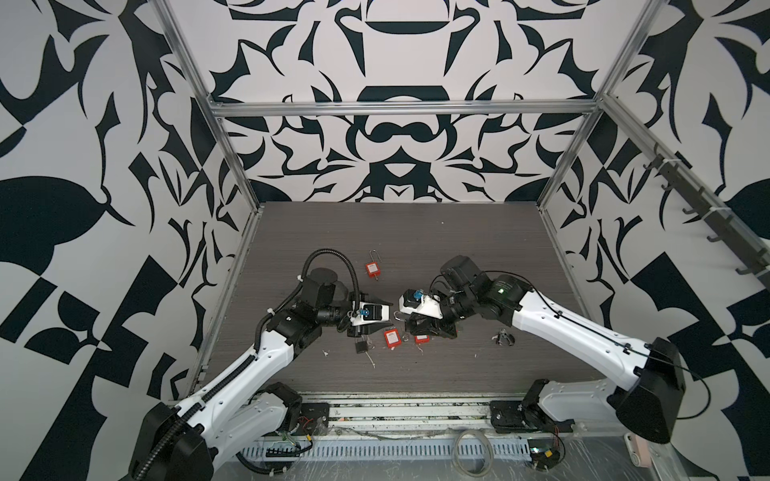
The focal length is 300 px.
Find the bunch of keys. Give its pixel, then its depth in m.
(502, 335), 0.885 m
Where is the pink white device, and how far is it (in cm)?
(639, 447), 68.8 cm
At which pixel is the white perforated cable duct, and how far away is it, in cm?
(476, 448), 72.0 cm
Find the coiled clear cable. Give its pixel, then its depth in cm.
(454, 449), 70.6 cm
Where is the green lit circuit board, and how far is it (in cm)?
(544, 452), 71.7 cm
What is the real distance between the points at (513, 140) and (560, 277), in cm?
50.5
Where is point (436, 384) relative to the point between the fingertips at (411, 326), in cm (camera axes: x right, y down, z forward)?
7.3, 18.0, 8.4
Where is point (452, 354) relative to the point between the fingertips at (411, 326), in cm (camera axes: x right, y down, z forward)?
12.8, 11.8, 13.4
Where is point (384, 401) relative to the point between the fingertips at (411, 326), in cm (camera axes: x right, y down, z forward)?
-6.6, 21.0, 5.7
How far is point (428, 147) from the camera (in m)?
1.096
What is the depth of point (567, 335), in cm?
47.5
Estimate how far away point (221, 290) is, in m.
1.051
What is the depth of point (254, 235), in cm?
115.5
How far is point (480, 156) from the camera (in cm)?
113.8
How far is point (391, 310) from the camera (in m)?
0.625
